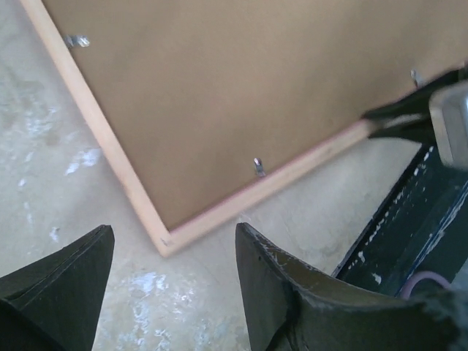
Distance from the claw tips to the small metal clip at (75, 40) is estimated at 7.7 in.
The distance separating the board at (217, 83) from the fingertips is 7.2 in.
